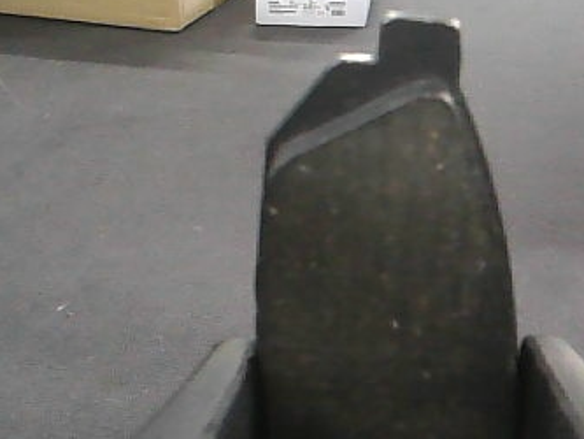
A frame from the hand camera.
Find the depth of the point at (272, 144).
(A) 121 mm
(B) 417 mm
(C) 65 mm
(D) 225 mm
A
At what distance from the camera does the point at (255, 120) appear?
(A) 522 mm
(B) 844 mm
B
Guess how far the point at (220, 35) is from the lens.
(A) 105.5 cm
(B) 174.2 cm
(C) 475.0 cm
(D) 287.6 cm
A
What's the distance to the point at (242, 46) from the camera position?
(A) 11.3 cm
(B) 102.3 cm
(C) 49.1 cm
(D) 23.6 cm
B
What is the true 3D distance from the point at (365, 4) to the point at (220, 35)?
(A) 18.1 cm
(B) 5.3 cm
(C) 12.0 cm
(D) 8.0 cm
A
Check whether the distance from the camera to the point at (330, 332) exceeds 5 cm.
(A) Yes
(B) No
A
